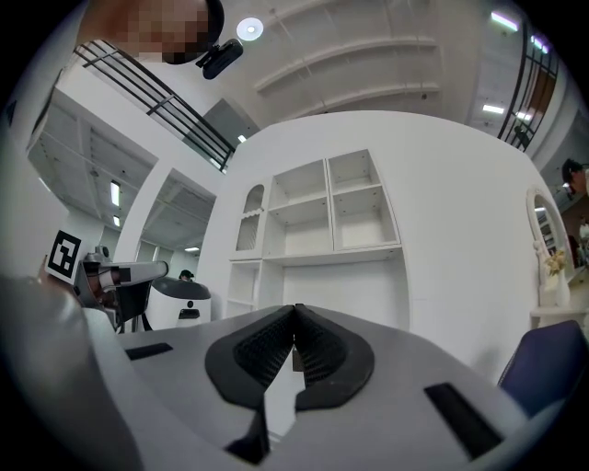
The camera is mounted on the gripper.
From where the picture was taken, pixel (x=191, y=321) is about 76.6 centimetres away.
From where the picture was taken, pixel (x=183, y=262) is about 536.1 centimetres away.
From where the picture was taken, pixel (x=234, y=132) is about 309.0 centimetres away.
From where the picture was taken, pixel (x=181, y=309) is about 72.2 centimetres away.
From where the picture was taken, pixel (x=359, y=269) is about 73.3 centimetres away.
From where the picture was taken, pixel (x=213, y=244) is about 148.3 centimetres away.
